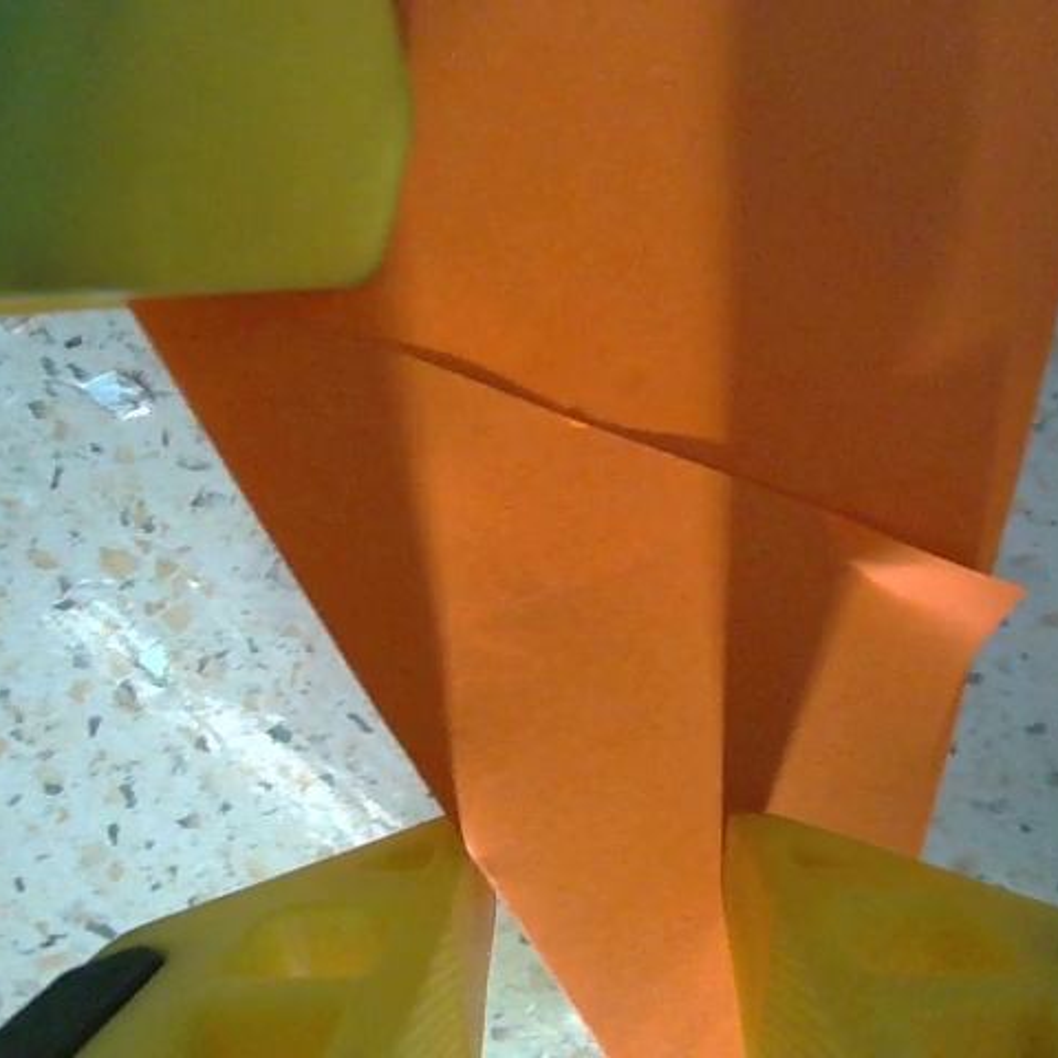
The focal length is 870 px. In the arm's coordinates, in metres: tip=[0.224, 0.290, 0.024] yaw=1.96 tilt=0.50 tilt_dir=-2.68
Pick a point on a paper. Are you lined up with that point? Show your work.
Paper: at (721, 247)
Spot straight below the gripper: (609, 854)
Offset right in the image ≈ 0.012 m
Offset up in the image ≈ 0.063 m
Image right, in the arm's axes = (cos(yaw), sin(yaw)) = (cos(1.96), sin(1.96)) = (-0.379, 0.925)
Image up, in the arm's axes = (-sin(yaw), cos(yaw)) = (-0.925, -0.379)
Move = offset right * image right + offset up * image up = 0.012 * (-0.379, 0.925) + 0.063 * (-0.925, -0.379) = (-0.063, -0.013) m
Target = tip + move = (0.224, 0.290) + (-0.063, -0.013) = (0.161, 0.277) m
Distance to move = sqrt((-0.063)^2 + (-0.013)^2) = 0.064 m
Lined up (within 0.02 m)? 0.064 >= 0.02, so no
